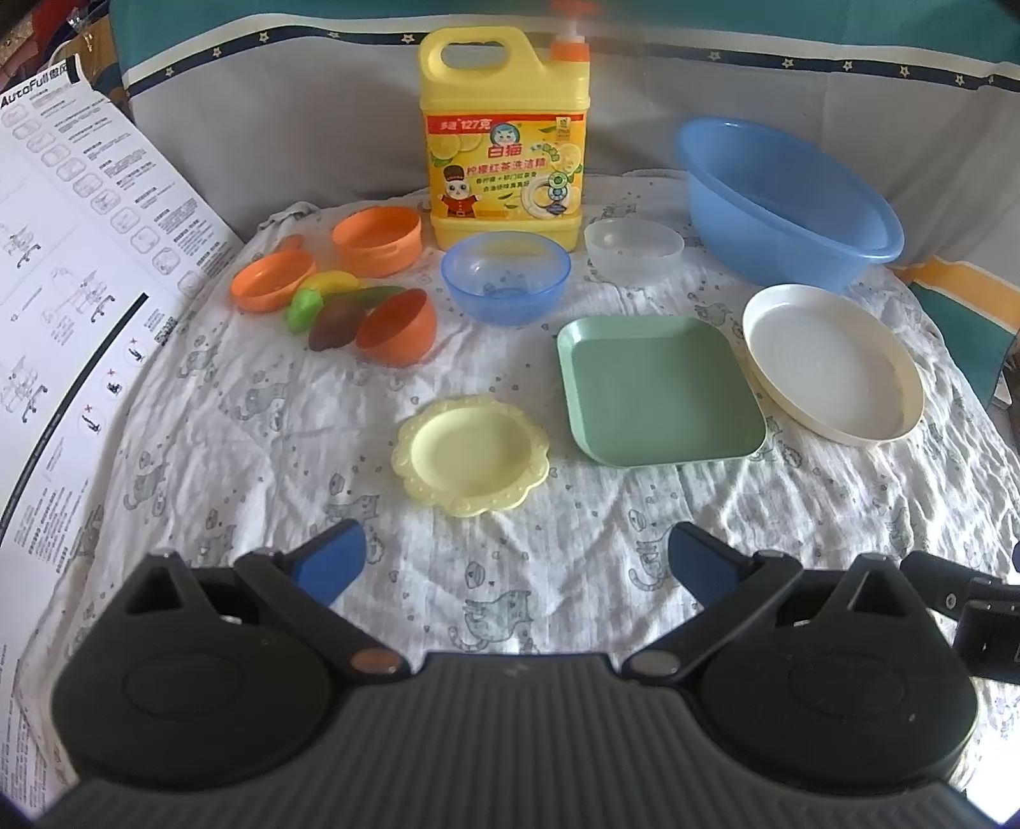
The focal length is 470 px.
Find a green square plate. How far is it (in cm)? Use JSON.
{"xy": [656, 389], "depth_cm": 33.6}
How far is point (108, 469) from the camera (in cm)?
30.7
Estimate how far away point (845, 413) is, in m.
0.32
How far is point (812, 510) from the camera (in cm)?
26.5
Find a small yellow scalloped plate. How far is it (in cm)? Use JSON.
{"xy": [469, 456], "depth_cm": 29.9}
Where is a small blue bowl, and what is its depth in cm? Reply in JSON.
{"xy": [504, 277], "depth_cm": 42.0}
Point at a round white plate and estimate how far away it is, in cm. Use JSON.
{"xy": [827, 361], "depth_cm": 35.4}
